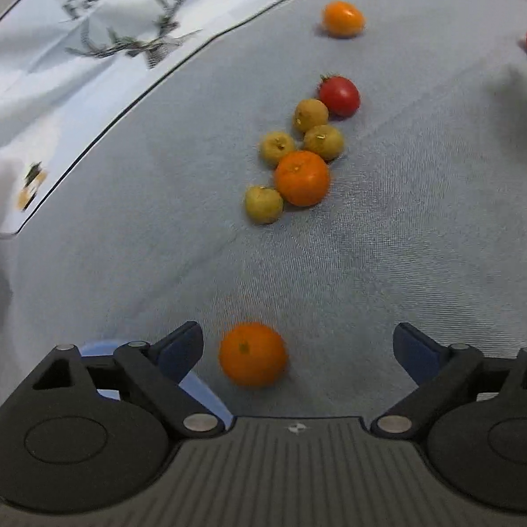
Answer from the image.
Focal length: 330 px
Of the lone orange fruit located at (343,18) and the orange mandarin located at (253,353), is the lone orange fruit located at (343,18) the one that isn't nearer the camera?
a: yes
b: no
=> a
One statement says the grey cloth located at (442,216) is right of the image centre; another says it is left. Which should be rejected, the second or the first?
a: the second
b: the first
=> a
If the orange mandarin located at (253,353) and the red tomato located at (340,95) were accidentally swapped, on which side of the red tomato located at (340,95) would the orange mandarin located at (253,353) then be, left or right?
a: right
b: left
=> a
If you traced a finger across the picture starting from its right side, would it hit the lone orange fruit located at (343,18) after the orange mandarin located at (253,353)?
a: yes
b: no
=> b
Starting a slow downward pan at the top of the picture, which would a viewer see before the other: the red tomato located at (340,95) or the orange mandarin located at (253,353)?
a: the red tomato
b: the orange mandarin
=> a
